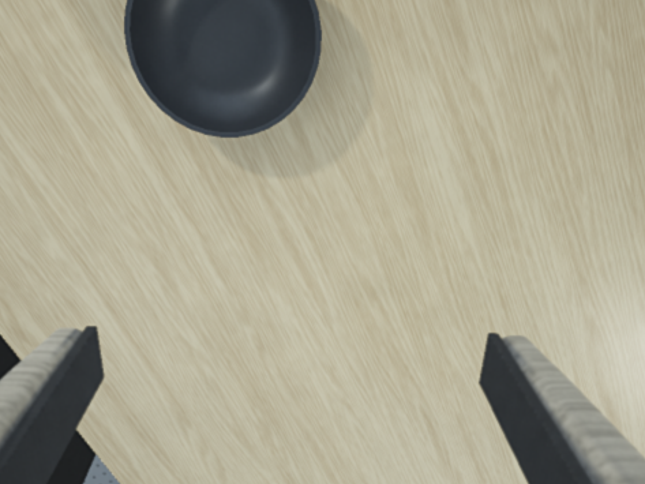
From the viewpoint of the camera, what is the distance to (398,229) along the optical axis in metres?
0.371

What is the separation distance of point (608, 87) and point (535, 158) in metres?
0.058

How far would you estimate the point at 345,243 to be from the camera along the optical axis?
37.3 cm

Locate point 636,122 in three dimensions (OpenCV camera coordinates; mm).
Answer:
(196, -75, 351)

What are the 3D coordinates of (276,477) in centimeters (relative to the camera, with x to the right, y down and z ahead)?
(-3.9, 19.8, 45.2)

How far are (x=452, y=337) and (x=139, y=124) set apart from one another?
0.860ft

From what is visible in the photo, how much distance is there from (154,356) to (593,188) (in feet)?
1.075

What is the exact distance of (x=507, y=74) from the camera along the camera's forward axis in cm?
33.5

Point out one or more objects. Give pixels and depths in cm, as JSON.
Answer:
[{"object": "bowl", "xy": [222, 32], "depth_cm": 31.4}]

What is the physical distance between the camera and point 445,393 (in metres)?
0.426

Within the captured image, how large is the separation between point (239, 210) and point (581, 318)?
0.856 feet

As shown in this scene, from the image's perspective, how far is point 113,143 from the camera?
1.111 ft

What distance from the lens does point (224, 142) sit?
0.342 m

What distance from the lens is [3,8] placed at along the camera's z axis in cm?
30.7

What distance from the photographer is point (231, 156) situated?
346 millimetres
